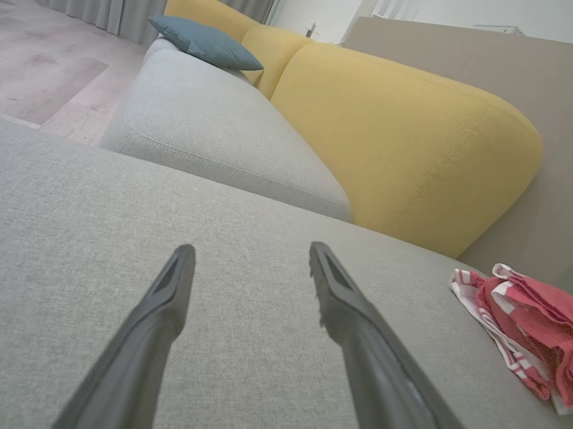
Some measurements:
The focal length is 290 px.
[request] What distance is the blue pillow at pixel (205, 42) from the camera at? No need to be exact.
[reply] ~142 centimetres
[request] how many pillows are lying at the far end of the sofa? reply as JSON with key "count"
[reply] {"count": 1}
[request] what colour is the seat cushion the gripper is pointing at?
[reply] The seat cushion is light grey.
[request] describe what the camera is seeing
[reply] A gripper's two dark fingers are over a sofa with a yellow backrest, with a pillow at the far end and a folded red and white cloth on the right.
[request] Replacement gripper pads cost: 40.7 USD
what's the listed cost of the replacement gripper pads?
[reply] 40.7 USD
